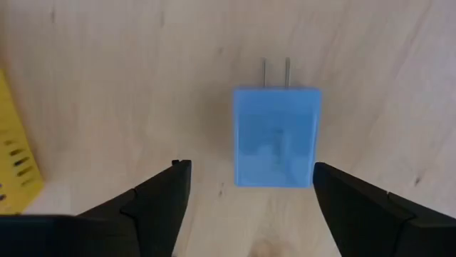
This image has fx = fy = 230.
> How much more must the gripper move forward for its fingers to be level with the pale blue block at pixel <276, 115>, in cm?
1.9 cm along the approach axis.
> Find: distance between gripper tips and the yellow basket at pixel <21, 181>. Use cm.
The fingertips are 14.6 cm from the yellow basket at pixel <21, 181>.
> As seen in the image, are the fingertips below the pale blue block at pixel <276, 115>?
Yes.
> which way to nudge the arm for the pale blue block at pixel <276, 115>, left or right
Easy: right.
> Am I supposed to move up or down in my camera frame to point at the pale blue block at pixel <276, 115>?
Go up to aim at the pale blue block at pixel <276, 115>.
